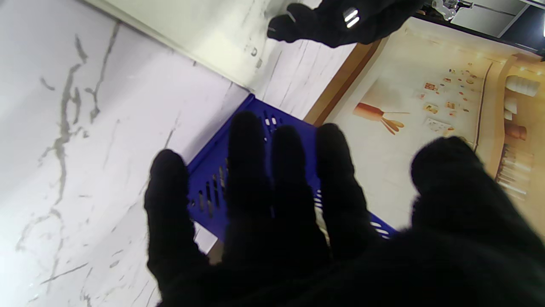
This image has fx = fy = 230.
Input: What distance is the booklet at (204, 39) from the camera at? A rough figure will do. Tell me briefly.
Output: It's roughly 0.19 meters from the lens.
Input: What distance is the point at (112, 102) from the camera at? A rough figure will do. Tell me briefly.
Output: It's roughly 0.15 meters from the lens.
Input: What distance is the point at (343, 148) from the camera at? A rough figure will do. Tell me briefly.
Output: It's roughly 0.12 meters from the lens.
Input: What distance is the point at (38, 273) from the camera at? A rough figure will do. Tell me briefly.
Output: It's roughly 0.16 meters from the lens.
Input: What distance is the point at (141, 60) from the camera at? A rough figure will do. Tell me briefly.
Output: It's roughly 0.15 meters from the lens.
Input: What distance is the point at (150, 111) from the camera at? A rough figure will do. Tell me briefly.
Output: It's roughly 0.18 meters from the lens.
